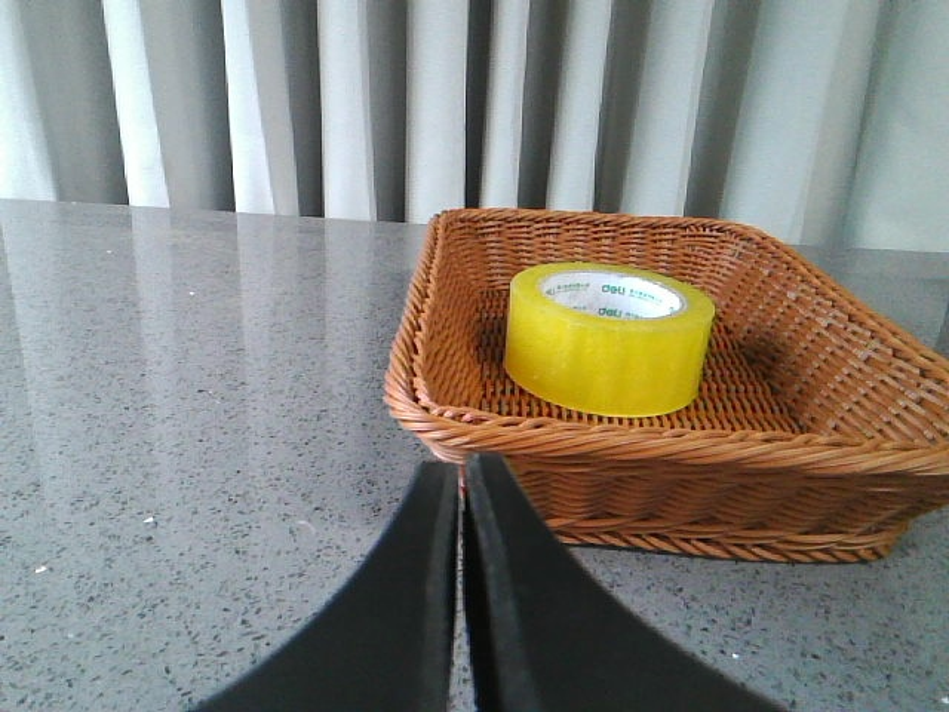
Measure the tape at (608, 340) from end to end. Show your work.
Physical size: about 10.4 cm
Edges: (507, 329), (705, 350)
Size in the image = sqrt((705 - 507)^2 + (350 - 329)^2) = 199 px
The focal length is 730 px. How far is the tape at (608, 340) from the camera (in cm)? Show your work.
Distance = focal length * physical size / size in the image = 730 * 10.4 / 199 = 38.2 cm
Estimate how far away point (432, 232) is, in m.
0.49
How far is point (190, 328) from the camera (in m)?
0.48
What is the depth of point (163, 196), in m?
0.76
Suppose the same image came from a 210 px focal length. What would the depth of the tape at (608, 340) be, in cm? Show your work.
Distance = focal length * physical size / size in the image = 210 * 10.4 / 199 = 11.0 cm
